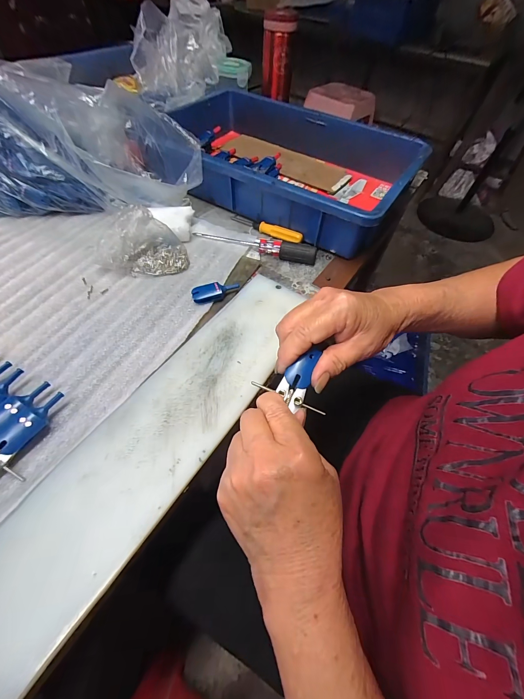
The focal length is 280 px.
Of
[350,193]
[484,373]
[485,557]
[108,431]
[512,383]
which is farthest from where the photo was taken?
[350,193]

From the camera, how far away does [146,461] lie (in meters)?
0.227

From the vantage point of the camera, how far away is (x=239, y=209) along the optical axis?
445 millimetres

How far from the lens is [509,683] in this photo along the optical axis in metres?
0.114

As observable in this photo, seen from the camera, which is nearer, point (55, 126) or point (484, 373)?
point (484, 373)

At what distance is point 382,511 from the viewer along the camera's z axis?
0.741 feet

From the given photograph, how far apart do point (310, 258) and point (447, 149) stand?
7.258 feet

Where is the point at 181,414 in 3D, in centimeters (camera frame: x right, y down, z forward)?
(-7.3, 5.8, 25.1)

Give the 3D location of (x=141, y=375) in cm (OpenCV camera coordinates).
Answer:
(-11.8, 2.5, 27.4)

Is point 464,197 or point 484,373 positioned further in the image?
point 464,197

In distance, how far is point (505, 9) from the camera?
61.53 inches

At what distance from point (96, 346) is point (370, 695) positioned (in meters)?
0.324

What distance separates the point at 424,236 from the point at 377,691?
194.9 cm

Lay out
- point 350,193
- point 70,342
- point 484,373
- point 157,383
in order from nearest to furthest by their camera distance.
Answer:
point 484,373 < point 157,383 < point 70,342 < point 350,193

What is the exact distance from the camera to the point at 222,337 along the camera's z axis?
30.4cm

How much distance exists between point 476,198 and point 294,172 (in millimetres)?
2062

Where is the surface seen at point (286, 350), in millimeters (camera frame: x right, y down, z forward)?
(18, 1, 214)

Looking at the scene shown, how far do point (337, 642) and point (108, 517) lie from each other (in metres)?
0.165

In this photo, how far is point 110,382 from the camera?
272 mm

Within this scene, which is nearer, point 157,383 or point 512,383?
point 512,383

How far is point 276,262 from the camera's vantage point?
1.291 feet

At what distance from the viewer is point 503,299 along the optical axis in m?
0.248

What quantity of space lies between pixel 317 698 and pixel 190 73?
2.771 ft
